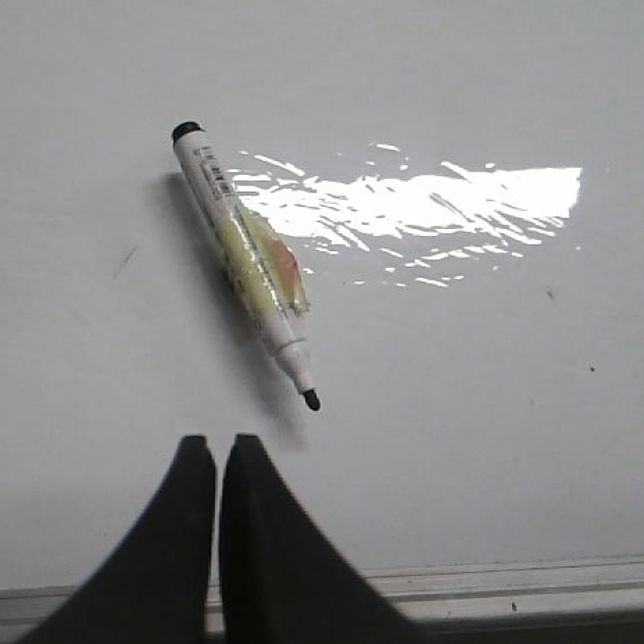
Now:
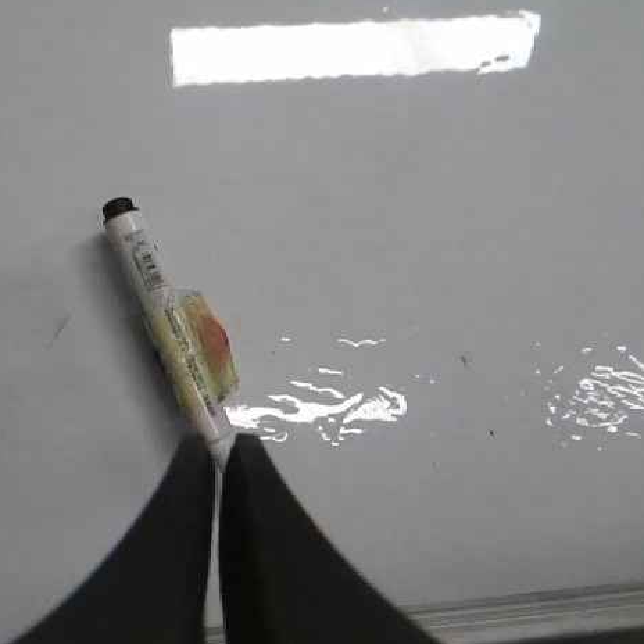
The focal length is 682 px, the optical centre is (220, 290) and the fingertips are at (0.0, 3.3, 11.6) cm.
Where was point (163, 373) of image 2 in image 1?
[231, 293]
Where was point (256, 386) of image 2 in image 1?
[328, 314]
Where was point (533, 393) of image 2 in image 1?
[634, 327]
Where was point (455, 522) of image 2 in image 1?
[564, 465]
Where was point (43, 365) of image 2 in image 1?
[110, 291]
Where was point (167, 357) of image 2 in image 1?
[235, 262]
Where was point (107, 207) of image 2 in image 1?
[175, 131]
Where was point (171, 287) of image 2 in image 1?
[239, 200]
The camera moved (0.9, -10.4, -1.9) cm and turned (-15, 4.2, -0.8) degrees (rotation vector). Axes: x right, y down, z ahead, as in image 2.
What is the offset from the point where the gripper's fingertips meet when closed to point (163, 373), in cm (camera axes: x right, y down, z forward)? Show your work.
In image 1: (231, 293)
Lens distortion: small
Without the rotation = (231, 293) rotated by (15, -4.2, 0.8) degrees = (181, 110)
Parallax in y = 110 - 373 = -263 px
Pixels from centre = 110 - 290 = -180 px
Depth = (focal length × move down - pixels from centre × move ahead) / parallax = (682 × (-10.4) - (-180) × (-1.9)) / (-263) = (-7092.8 - 342) / (-263) = -7434.8 / (-263) = 28.3 cm
Right of the camera = (x - centre x) × depth / focal length = (163 - 220) × 28.3 / 682 = -2.4 cm
Down from the camera = (y - centre y) × depth / focal length = (373 - 290) × 28.3 / 682 = 3.4 cm
Offset = (right, down, depth) - fingertips = (-2.4, 3.4, 28.3) - (0.0, 3.3, 11.6) = (-2.4, 0.1, 16.7) cm
Between the fingers? no
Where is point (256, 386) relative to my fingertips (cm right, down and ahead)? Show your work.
In image 1: (328, 314)
Lens distortion: small
Without the rotation = (328, 314) rotated by (15, -4.2, 0.8) degrees = (280, 134)
Parallax in y = 134 - 386 = -252 px
Pixels from centre = 134 - 290 = -156 px
Depth = (focal length × move down - pixels from centre × move ahead) / parallax = (682 × (-10.4) - (-156) × (-1.9)) / (-252) = (-7092.8 - 296.4) / (-252) = -7389.2 / (-252) = 29.3 cm
Right of the camera = (x - centre x) × depth / focal length = (256 - 220) × 29.3 / 682 = 1.5 cm
Down from the camera = (y - centre y) × depth / focal length = (386 - 290) × 29.3 / 682 = 4.1 cm
Offset = (right, down, depth) - fingertips = (1.5, 4.1, 29.3) - (0.0, 3.3, 11.6) = (1.5, 0.8, 17.7) cm
Between the fingers? no
